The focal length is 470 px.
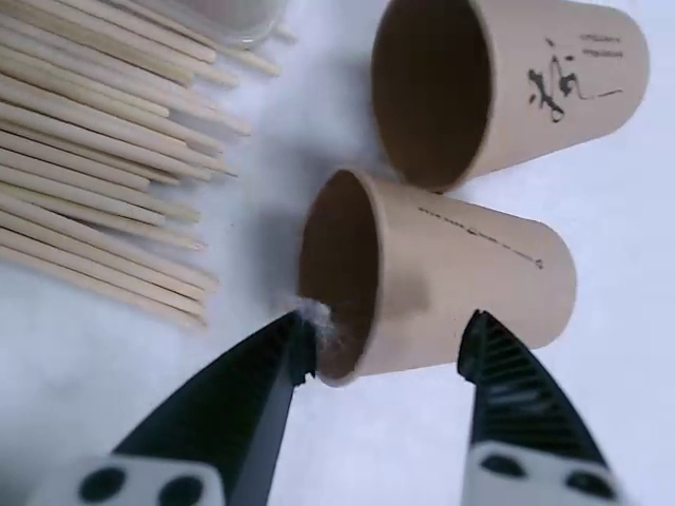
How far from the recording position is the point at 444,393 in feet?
0.753

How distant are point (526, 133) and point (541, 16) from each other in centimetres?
3.6

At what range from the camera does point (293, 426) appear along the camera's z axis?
0.675 ft

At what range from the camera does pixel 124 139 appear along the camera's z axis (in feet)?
0.585

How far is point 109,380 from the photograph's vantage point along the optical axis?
0.183 m

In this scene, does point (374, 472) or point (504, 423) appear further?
point (374, 472)

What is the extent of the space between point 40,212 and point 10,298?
0.033 meters

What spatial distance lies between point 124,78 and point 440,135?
12.5cm

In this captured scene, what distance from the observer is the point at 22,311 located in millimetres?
173

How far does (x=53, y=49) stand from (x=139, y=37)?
3.0 centimetres

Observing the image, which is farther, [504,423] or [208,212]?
[208,212]

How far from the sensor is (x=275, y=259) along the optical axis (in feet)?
0.660

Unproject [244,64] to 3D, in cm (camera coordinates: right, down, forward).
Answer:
(-4.3, -7.6, 19.1)

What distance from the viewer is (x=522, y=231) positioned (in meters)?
0.177

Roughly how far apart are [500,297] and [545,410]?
0.238 ft

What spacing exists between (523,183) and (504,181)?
0.033 feet

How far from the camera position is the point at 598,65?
15.9 centimetres

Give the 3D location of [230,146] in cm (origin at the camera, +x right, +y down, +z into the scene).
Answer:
(-4.9, -4.3, 19.2)

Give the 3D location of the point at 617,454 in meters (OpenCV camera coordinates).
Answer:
(0.139, 0.106, 0.250)

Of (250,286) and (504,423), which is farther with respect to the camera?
(250,286)

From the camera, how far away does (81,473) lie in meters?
0.075
